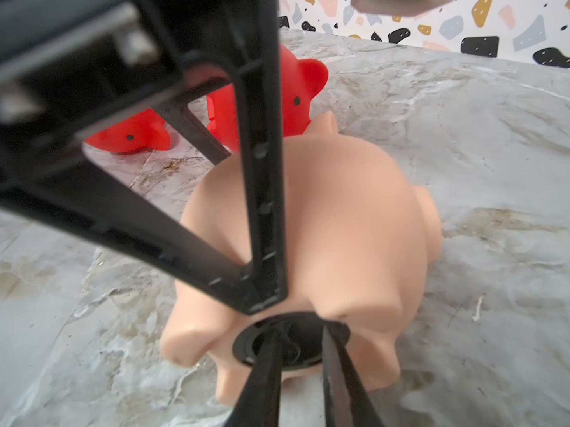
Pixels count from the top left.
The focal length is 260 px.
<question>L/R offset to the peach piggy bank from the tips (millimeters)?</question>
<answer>Right 19 millimetres</answer>
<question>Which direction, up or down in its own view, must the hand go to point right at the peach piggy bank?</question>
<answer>Up</answer>
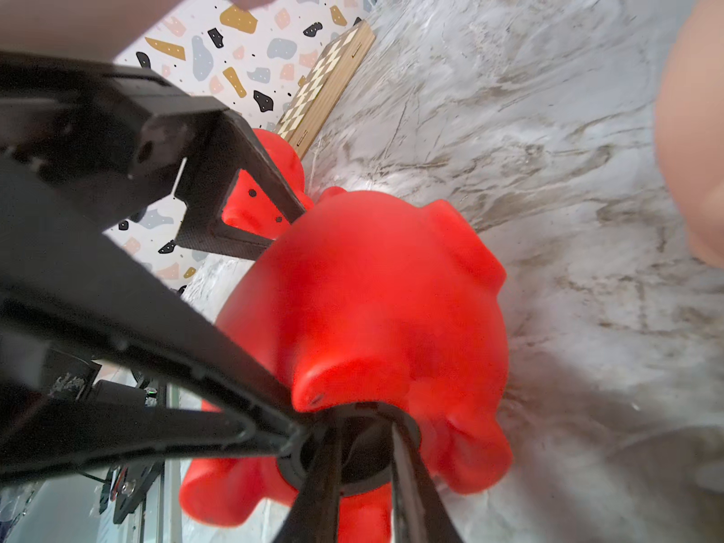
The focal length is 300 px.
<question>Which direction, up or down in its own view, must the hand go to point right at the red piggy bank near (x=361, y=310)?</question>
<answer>Up</answer>
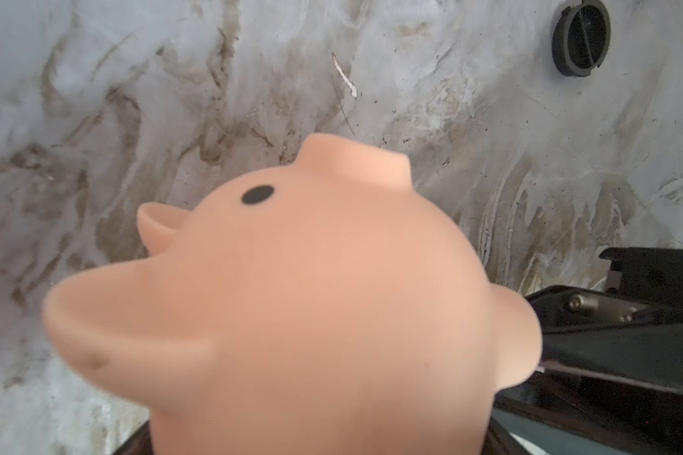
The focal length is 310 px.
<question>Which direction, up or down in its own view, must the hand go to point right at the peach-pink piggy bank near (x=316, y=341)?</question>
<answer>Up</answer>
